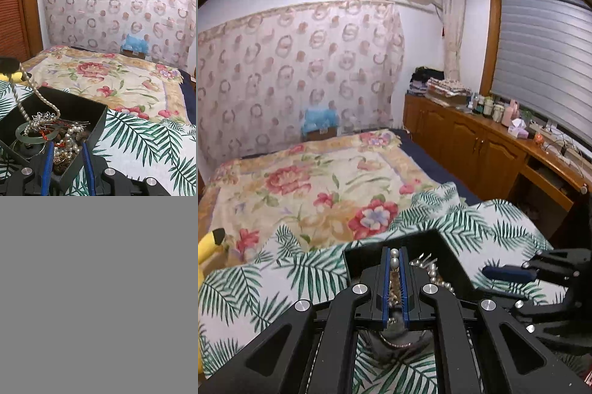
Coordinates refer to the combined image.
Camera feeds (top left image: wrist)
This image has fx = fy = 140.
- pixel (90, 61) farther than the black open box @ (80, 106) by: 0.980 meters
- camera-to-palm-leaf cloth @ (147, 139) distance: 0.224 meters
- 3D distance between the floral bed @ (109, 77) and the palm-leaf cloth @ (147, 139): 0.794 meters
